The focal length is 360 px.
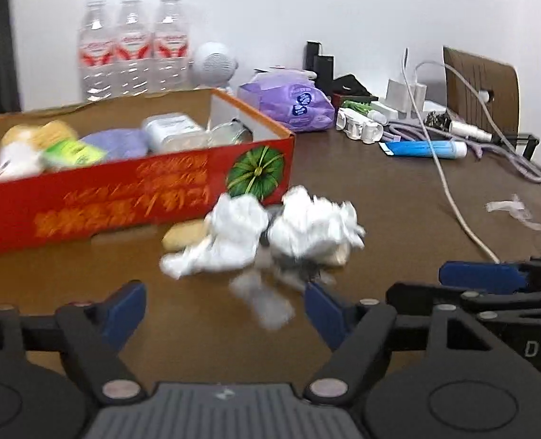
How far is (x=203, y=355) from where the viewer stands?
197mm

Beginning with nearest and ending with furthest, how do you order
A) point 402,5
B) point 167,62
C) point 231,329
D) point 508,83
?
point 231,329 < point 167,62 < point 402,5 < point 508,83

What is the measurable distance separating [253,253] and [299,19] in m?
0.577

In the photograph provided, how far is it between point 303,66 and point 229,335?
637 mm

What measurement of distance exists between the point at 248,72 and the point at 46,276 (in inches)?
21.97

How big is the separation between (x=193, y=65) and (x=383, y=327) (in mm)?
569

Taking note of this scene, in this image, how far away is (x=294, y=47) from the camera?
0.672m

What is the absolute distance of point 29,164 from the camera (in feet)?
0.987

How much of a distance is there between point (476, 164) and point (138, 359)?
56.1 centimetres

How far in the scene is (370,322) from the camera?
9.3 cm

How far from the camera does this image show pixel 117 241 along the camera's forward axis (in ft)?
0.906

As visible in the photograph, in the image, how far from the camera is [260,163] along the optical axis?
12.42 inches

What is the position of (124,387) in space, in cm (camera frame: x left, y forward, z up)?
(2.7, 5.9, -3.3)

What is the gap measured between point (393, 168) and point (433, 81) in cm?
63.2

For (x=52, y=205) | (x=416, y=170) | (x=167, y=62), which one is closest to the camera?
(x=52, y=205)

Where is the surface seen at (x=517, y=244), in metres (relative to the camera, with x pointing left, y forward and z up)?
(-0.278, 0.326, -0.032)

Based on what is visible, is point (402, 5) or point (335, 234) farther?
point (402, 5)

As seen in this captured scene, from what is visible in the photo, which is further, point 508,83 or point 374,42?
point 508,83

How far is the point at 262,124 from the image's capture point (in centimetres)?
37.0

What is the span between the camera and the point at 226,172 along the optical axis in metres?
0.303

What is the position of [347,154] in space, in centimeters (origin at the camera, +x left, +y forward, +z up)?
(-11.1, 49.3, 9.2)

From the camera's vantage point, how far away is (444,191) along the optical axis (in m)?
0.420

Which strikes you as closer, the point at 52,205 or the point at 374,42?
the point at 52,205
